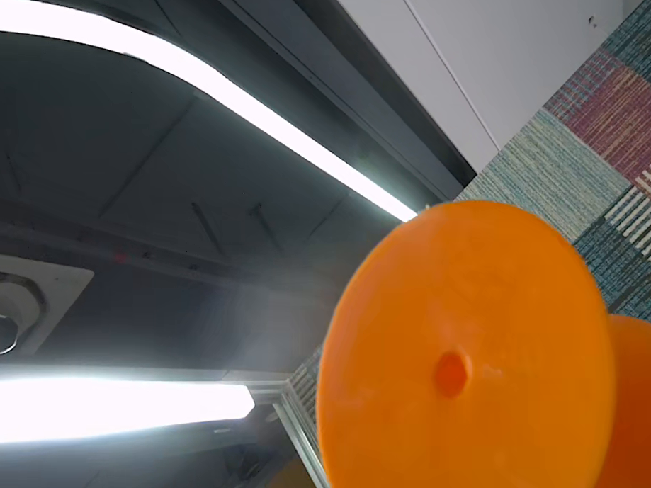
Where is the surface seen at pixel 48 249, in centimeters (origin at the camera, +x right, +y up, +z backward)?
(-98.6, -2.3, -209.9)

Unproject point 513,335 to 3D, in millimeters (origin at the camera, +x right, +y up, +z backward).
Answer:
(37, -17, -88)

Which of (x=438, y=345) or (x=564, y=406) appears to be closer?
(x=564, y=406)

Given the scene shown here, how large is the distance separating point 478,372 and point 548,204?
780mm

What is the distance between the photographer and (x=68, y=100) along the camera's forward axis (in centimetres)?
248.9

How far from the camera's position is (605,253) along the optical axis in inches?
27.72

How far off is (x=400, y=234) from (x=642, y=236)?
74.7 cm

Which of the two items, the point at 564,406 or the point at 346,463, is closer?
the point at 564,406

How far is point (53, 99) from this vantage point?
2460 millimetres

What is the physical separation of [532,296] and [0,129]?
9.033 ft

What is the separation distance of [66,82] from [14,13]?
3.493ft

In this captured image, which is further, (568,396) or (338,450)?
(338,450)

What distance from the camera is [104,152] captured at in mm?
2715

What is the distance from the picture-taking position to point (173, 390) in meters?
0.79

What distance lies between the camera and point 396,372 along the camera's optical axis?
0.10 metres

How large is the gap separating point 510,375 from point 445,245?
3.0 cm

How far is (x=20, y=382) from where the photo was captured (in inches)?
25.21

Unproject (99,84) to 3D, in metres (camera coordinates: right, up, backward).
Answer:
(-0.969, 0.675, -2.501)

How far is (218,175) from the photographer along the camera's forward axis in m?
3.09

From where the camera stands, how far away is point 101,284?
7.872 ft
